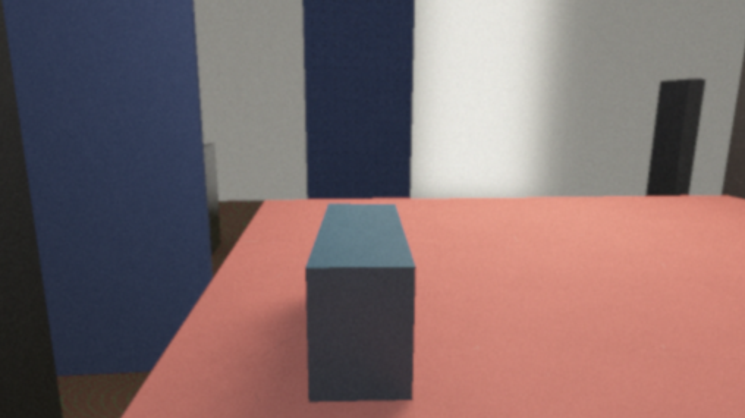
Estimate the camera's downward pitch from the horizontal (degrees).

12

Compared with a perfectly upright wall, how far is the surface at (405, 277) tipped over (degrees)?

0

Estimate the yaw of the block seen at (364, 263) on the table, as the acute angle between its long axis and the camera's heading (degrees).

1

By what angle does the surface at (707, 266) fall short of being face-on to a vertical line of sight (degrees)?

0

